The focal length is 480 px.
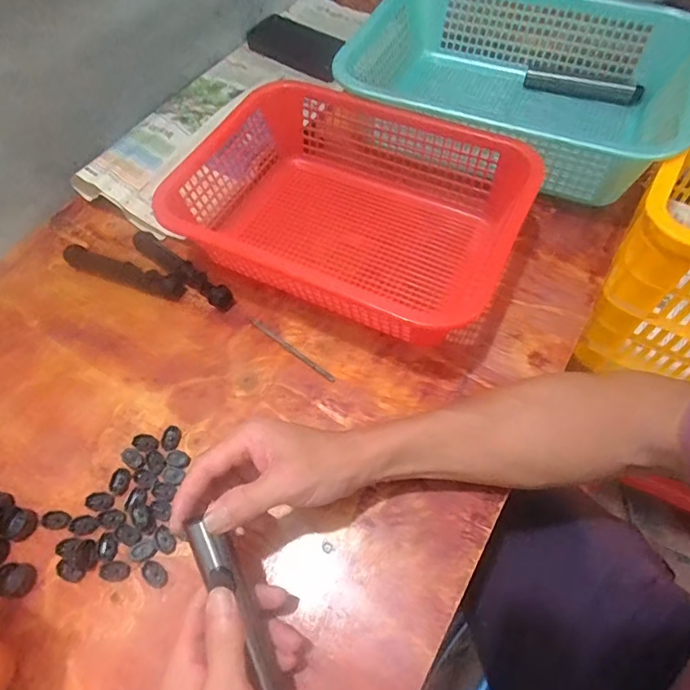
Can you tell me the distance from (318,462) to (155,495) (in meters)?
0.17

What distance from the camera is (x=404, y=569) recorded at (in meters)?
0.38

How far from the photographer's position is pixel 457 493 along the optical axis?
1.323ft

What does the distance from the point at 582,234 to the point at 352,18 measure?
53.2 centimetres

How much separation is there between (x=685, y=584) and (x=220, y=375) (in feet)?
3.25

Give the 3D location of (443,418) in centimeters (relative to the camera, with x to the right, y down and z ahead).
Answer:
(7.8, 5.8, 37.7)

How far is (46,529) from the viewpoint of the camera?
40.0 cm

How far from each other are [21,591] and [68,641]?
5.7 centimetres

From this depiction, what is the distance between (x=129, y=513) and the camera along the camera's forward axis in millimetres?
402

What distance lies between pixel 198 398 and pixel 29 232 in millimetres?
318

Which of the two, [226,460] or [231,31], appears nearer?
[226,460]

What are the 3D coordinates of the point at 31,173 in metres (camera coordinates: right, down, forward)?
(-0.358, -0.196, 0.547)

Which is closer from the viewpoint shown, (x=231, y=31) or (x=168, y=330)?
(x=168, y=330)

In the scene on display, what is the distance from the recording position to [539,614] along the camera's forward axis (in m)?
0.47

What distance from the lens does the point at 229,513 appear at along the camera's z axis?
1.033ft

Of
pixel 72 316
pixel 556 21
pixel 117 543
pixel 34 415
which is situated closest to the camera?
pixel 117 543

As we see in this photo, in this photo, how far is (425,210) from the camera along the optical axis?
568 mm

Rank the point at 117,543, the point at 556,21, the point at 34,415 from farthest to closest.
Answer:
the point at 556,21
the point at 34,415
the point at 117,543

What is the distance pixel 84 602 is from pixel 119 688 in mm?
69

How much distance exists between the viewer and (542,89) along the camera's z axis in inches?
26.24

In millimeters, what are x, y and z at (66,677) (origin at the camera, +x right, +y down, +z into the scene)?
(-205, 244, 352)

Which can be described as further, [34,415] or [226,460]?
[34,415]

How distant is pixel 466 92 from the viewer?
2.361 ft
